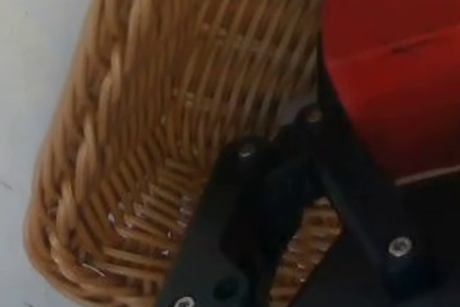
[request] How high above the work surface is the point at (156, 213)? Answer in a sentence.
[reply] The point at (156, 213) is 3.6 centimeters above the work surface.
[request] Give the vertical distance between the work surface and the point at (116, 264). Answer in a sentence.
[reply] Measured up from the work surface, the point at (116, 264) is at 5.4 centimeters.
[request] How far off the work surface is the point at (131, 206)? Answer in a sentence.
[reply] Relative to the work surface, the height of the point at (131, 206) is 3.7 centimeters.
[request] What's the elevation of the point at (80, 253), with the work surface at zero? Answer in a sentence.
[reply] The point at (80, 253) is 5.8 centimeters above the work surface.
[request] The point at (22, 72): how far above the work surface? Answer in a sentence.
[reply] Measured up from the work surface, the point at (22, 72) is at 0.0 centimeters.
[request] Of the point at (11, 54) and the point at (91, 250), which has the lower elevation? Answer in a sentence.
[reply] The one that's lower is the point at (11, 54).
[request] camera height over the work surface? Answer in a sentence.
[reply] The camera is 24.6 centimeters above the work surface.
